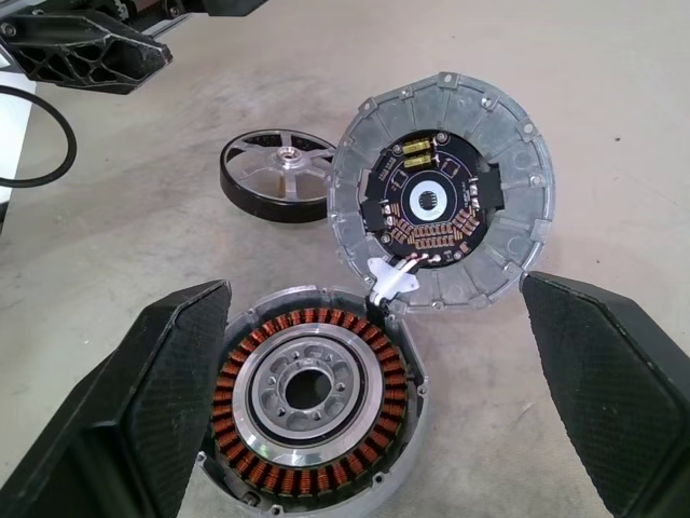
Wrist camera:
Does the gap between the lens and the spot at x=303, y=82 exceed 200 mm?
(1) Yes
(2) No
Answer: 1
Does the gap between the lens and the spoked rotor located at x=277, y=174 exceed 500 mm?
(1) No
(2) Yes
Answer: 1
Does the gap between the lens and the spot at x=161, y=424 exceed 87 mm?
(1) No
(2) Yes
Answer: 1
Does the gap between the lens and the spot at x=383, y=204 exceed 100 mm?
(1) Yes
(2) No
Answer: 1
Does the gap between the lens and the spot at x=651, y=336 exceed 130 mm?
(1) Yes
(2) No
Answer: 2
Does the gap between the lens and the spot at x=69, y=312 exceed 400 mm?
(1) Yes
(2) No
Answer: 2
